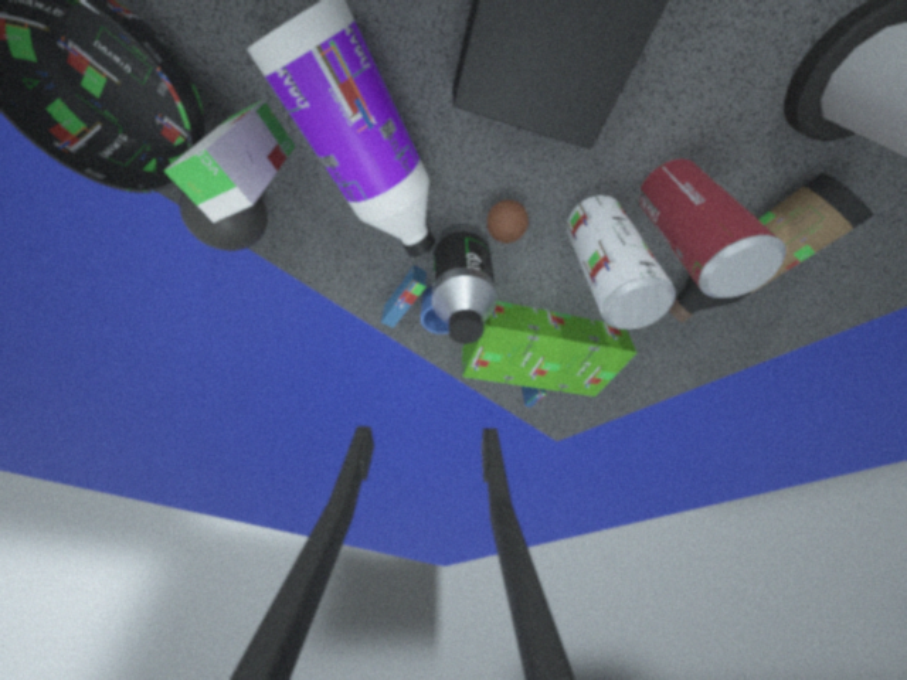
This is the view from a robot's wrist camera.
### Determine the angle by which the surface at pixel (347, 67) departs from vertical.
45 degrees

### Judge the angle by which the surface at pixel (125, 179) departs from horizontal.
85 degrees

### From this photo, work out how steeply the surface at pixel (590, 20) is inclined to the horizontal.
0 degrees

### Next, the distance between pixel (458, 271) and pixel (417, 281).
3 inches

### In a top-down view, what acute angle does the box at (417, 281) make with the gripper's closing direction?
56 degrees

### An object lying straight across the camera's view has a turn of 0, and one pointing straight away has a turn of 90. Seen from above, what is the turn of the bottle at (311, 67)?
67 degrees

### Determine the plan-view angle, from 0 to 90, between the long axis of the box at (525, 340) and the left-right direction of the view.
15 degrees

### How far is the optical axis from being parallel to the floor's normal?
47 degrees

